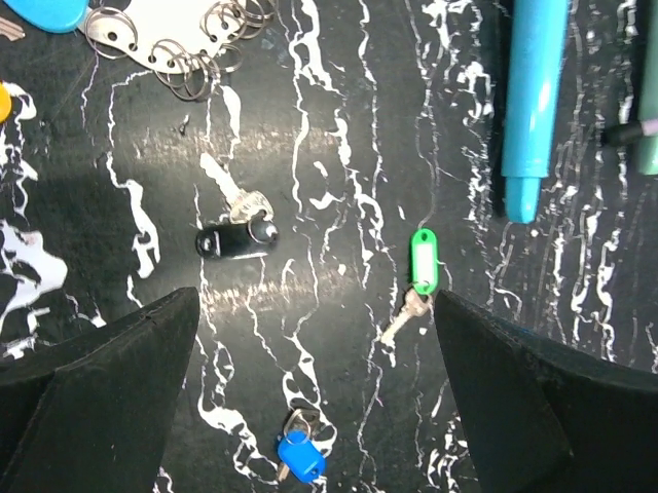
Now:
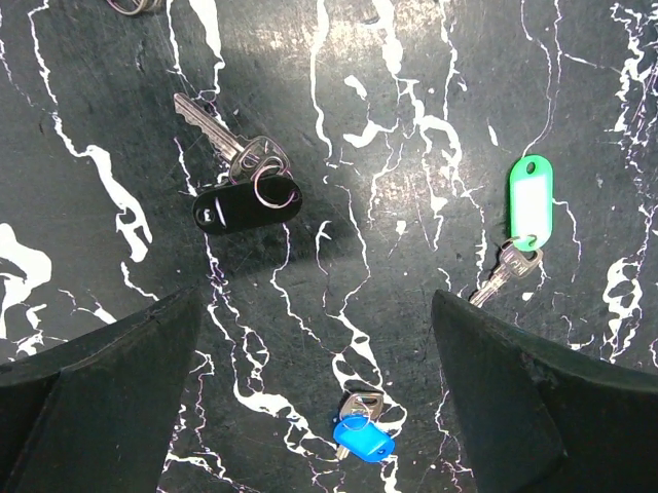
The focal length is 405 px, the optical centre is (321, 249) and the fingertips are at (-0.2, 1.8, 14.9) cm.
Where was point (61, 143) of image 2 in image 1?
[107, 175]
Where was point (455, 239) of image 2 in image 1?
[377, 282]
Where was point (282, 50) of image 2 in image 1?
[277, 138]
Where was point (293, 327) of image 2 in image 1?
[256, 345]
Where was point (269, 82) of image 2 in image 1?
[267, 157]
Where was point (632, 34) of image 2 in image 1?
[474, 164]
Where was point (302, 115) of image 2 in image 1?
[284, 182]
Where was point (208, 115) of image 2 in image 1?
[222, 171]
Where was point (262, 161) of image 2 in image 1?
[255, 209]
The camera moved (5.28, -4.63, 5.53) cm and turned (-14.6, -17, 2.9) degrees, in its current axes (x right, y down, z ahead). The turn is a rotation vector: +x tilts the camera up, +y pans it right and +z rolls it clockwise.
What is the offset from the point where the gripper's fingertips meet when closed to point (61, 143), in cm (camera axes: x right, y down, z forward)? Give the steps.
Same point in image 1: (107, 175)
Lens distortion: small
Corrected for the turn = (107, 175) rotated by (14.6, 17, -2.9) degrees = (228, 83)
Disparity in x = 228 - 61 = 167 px
Pixels from centre = 228 - 321 = -93 px
Depth = (focal length · move right - pixels from centre · move ahead) / disparity = (405 · 5.28 - (-93) · 5.53) / 167 = (2138.4 - (-514.29)) / 167 = 2652.69 / 167 = 15.9 cm
Right of the camera ≈ -10.4 cm
Down from the camera ≈ -4.3 cm
From the fingertips = (right, down, depth) - fingertips = (-10.4, -4.3, 15.9) - (-0.2, 1.8, 14.9) = (-10.2, -6.1, 1.0) cm
Between the fingers? no
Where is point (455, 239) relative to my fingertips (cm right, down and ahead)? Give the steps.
Same point in image 1: (377, 282)
Lens distortion: small
Corrected for the turn = (377, 282) rotated by (14.6, 17, -2.9) degrees = (510, 169)
Disparity in y = 169 - 239 = -70 px
Pixels from centre = 169 - 249 = -80 px
Depth = (focal length · move down - pixels from centre · move ahead) / disparity = (405 · (-4.63) - (-80) · 5.53) / (-70) = (-1875.15 - (-442.4)) / (-70) = -1432.75 / (-70) = 20.5 cm
Right of the camera = (x - centre x) · depth / focal length = (455 - 321) · 20.5 / 405 = 6.8 cm
Down from the camera = (y - centre y) · depth / focal length = (239 - 249) · 20.5 / 405 = -0.5 cm
From the fingertips = (right, down, depth) - fingertips = (6.8, -0.5, 20.5) - (-0.2, 1.8, 14.9) = (7.0, -2.3, 5.6) cm
Between the fingers? no
